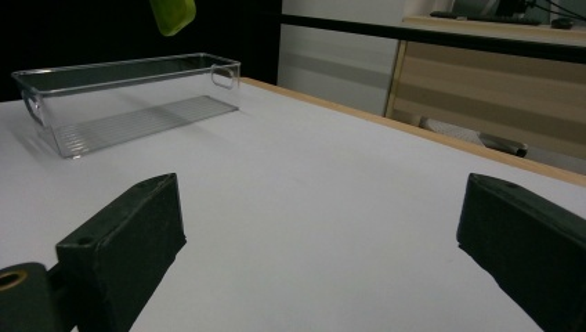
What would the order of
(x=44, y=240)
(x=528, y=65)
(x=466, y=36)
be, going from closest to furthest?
(x=44, y=240) → (x=466, y=36) → (x=528, y=65)

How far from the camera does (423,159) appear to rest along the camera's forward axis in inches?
14.62

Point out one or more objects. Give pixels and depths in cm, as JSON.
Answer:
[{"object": "bin", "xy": [43, 104], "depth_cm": 28.8}]

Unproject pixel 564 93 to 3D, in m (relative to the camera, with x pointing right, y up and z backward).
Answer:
(0.995, 0.264, -1.091)

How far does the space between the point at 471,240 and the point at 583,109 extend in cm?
141.7

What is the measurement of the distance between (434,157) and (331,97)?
1383 mm

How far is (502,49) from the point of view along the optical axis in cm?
90.2

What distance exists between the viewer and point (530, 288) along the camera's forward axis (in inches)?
2.81

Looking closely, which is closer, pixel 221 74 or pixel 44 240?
pixel 44 240

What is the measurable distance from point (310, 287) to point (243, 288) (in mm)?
43

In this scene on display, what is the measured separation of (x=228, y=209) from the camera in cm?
26.4

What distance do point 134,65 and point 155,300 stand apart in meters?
0.36

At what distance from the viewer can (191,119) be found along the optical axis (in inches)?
16.89

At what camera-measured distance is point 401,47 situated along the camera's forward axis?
140.4cm

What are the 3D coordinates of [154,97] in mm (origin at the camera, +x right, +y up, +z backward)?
(-172, 85, -372)

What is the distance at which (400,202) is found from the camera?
0.944ft

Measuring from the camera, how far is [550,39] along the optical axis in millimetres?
1050
